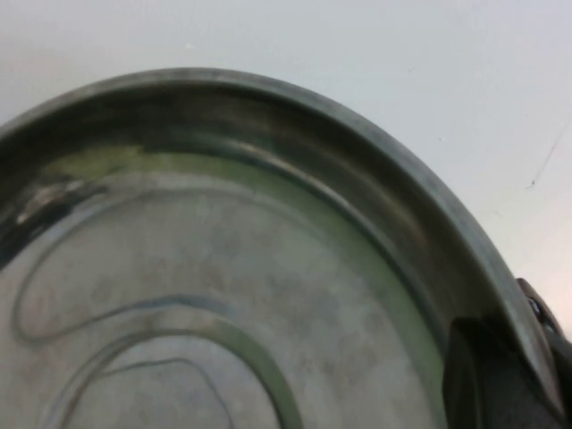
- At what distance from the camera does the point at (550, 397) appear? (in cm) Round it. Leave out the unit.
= 9
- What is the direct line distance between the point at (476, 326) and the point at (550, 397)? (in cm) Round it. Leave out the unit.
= 2
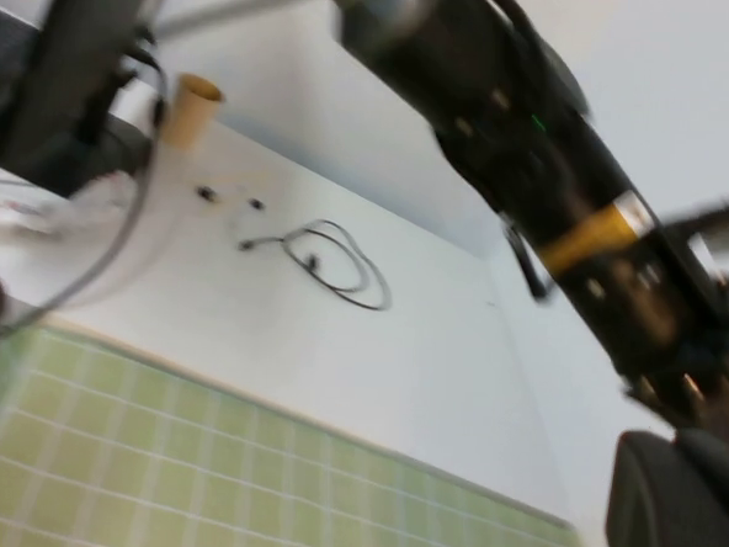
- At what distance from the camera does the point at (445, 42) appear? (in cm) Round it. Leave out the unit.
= 31
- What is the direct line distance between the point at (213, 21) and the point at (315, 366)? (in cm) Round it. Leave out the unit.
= 57
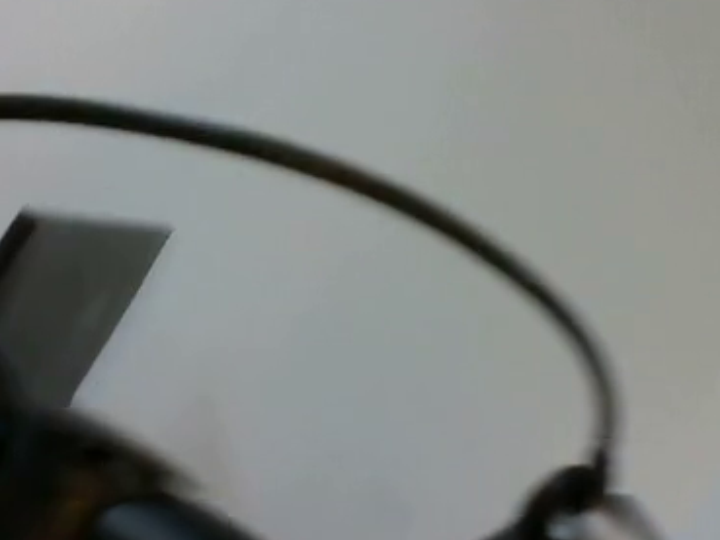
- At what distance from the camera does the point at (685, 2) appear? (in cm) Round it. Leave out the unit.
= 76
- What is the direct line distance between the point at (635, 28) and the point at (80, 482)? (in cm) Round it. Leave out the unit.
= 58
